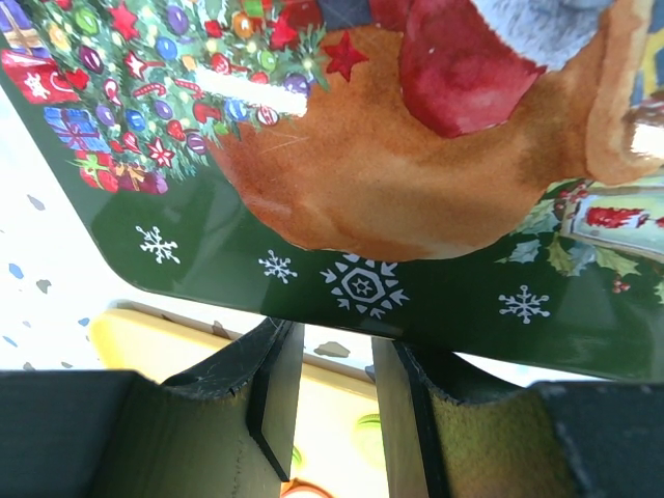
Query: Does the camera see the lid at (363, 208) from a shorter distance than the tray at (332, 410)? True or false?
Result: true
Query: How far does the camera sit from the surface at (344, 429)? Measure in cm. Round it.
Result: 23 centimetres
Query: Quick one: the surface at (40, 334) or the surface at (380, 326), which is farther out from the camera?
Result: the surface at (40, 334)
